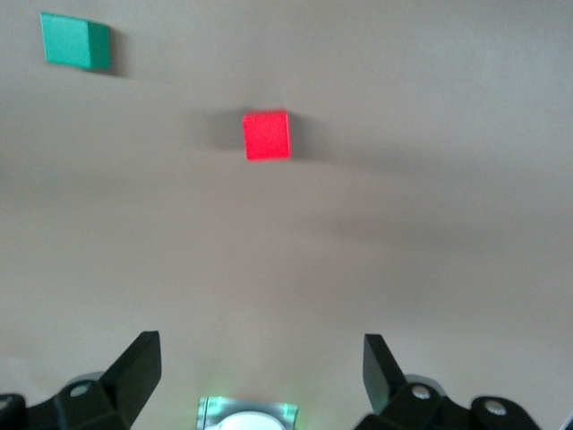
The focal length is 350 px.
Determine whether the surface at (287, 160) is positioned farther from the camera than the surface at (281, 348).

No

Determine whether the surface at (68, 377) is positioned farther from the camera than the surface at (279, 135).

Yes

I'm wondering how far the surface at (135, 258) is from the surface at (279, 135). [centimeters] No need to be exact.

30

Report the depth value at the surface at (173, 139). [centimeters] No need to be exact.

47

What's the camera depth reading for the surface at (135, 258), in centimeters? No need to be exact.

54

